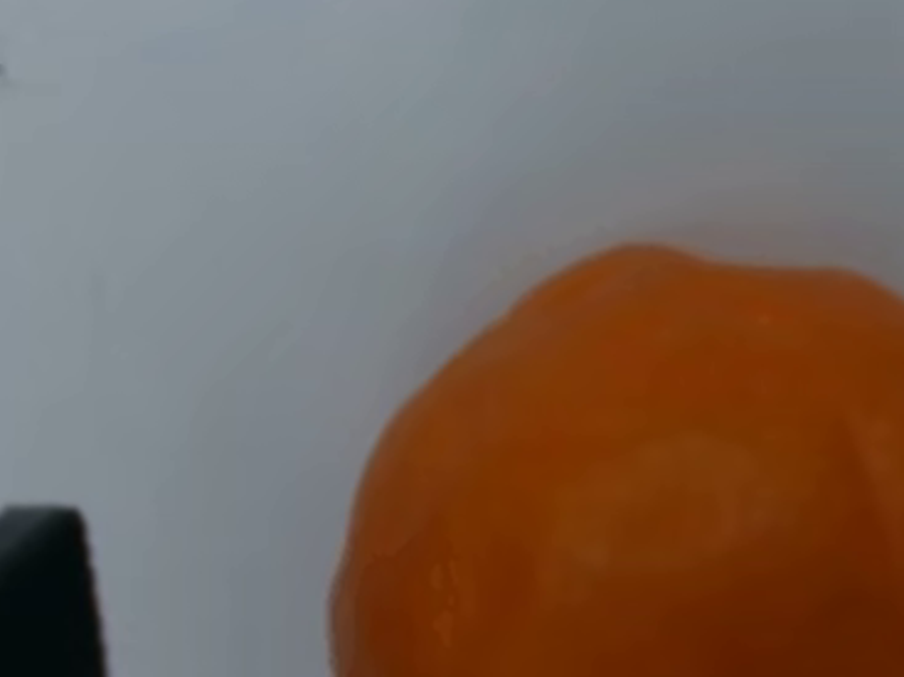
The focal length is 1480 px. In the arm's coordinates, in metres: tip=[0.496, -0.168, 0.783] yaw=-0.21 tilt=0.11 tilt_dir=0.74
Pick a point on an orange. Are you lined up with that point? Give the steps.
Orange: at (732, 515)
Spot straight below the gripper: (673, 572)
Error right in the picture ≈ 0.006 m
Error up in the picture ≈ 0.002 m
Picture right, in the arm's axes = (cos(yaw), sin(yaw)) = (cos(-0.21), sin(-0.21)) = (0.978, -0.208)
Picture up, in the arm's axes = (-sin(yaw), cos(yaw)) = (0.208, 0.978)
Move = error right × picture right + error up × picture up = 0.006 × (0.978, -0.208) + 0.002 × (0.208, 0.978) = (0.006, 0.001) m
New position = tip + move = (0.496, -0.168) + (0.006, 0.001) = (0.502, -0.167) m
Distance to move = √(0.006² + 0.001²) = 0.006 m
Lined up (within 0.02 m)? 0.006 < 0.02, so yes
